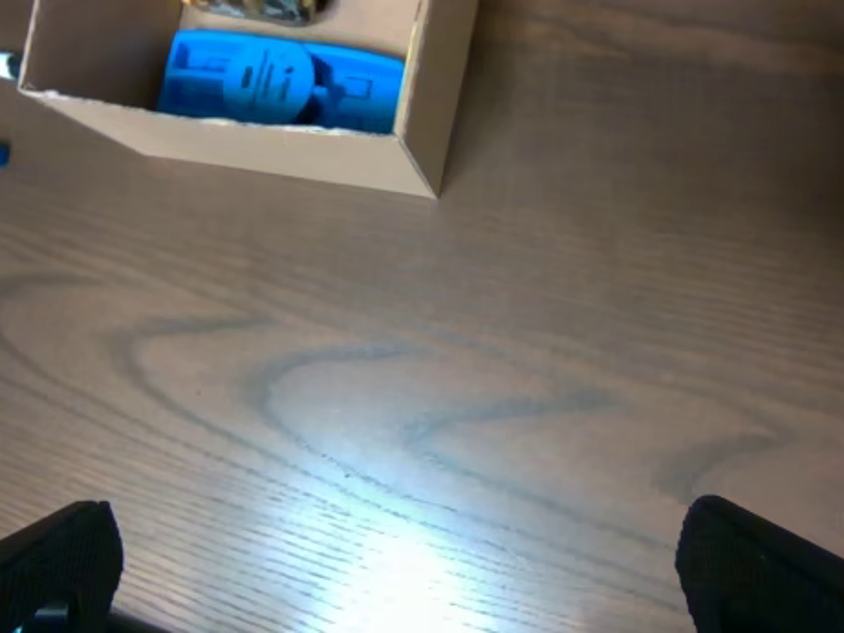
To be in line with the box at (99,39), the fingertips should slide 160 millimeters to the left.
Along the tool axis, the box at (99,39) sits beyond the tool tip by 280 millimeters.
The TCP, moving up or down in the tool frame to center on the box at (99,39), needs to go 81 millimeters up.
